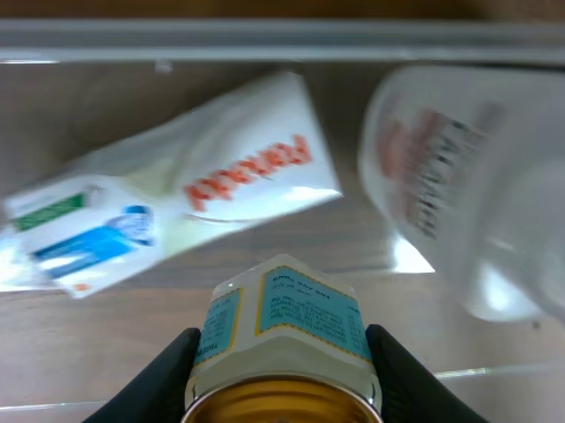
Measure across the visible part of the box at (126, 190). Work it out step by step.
Physical size ≈ 5.2 cm
Opposite edges: (109, 145), (156, 263)
Size in pixels = √((156 - 109)² + (263 - 145)²) = 127 px
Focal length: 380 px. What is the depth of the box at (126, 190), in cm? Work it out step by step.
Distance = focal length · physical size / size in pixels = 380 · 5.2 / 127 = 15.6 cm
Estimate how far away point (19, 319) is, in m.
0.203
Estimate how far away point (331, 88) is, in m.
0.168
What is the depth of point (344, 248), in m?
0.204
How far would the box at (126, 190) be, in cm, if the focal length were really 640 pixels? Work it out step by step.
Distance = focal length · physical size / size in pixels = 640 · 5.2 / 127 = 26.2 cm
